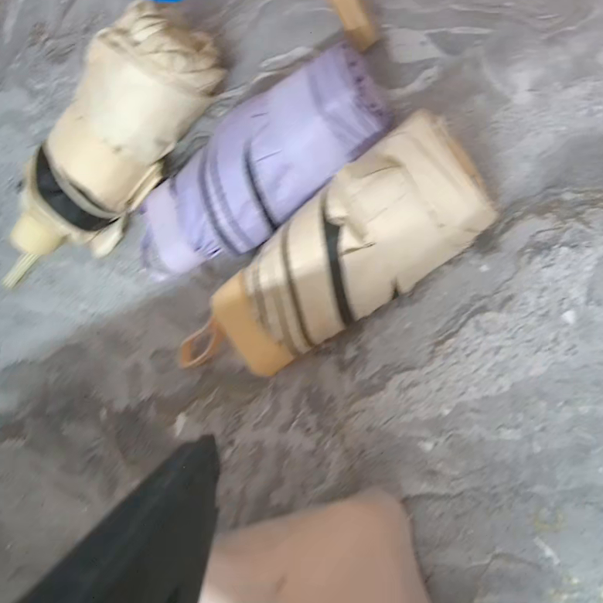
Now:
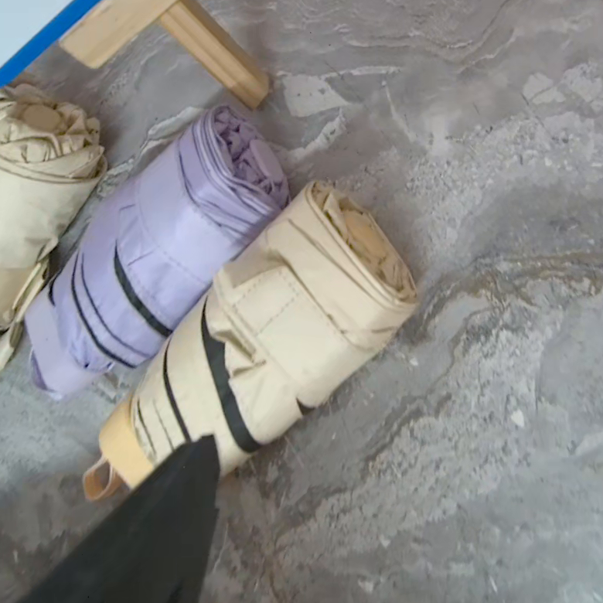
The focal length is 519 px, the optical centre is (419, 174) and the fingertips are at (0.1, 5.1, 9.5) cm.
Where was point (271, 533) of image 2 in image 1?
[345, 401]
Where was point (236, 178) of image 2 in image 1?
[358, 98]
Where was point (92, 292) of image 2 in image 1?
[221, 181]
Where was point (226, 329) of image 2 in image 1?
[343, 215]
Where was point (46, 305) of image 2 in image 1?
[166, 196]
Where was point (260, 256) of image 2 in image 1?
[378, 159]
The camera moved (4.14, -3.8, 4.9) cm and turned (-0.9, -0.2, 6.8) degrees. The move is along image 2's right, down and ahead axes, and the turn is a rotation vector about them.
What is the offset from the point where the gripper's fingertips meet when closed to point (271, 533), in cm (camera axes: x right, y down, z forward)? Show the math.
In image 1: (345, 401)
Lens distortion: small
Corrected for the turn = (345, 401) rotated by (0.9, 0.2, -6.8) degrees = (374, 398)
Shift in y = 398 - 533 = -135 px
Pixels from centre = 398 - 174 = 224 px
Depth = (focal length * move down - pixels from centre * move ahead) / shift = (519 * (-3.8) - 224 * 4.9) / (-135) = (-1972.2 - 1097.6) / (-135) = -3069.8 / (-135) = 22.7 cm
Right of the camera ~ -6.5 cm
Down from the camera ~ 14.7 cm
Offset = (right, down, depth) - fingertips = (-6.5, 14.7, 22.7) - (0.1, 5.1, 9.5) = (-6.6, 9.6, 13.2) cm
Between the fingers? no
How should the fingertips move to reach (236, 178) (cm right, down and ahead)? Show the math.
In image 1: (358, 98)
Lens distortion: small
Corrected for the turn = (358, 98) rotated by (0.9, 0.2, -6.8) degrees = (351, 97)
Shift in x = 351 - 236 = 115 px
Pixels from centre = 351 - 419 = -68 px
Depth = (focal length * move right - pixels from centre * move ahead) / shift = (519 * 4.14 - (-68) * 4.9) / 115 = (2148.66 - (-333.2)) / 115 = 2481.86 / 115 = 21.6 cm
Right of the camera = (x - centre x) * depth / focal length = (236 - 419) * 21.6 / 519 = -7.6 cm
Down from the camera = (y - centre y) * depth / focal length = (178 - 174) * 21.6 / 519 = 0.2 cm
Offset = (right, down, depth) - fingertips = (-7.6, 0.2, 21.6) - (0.1, 5.1, 9.5) = (-7.7, -4.9, 12.1) cm
Between the fingers? no
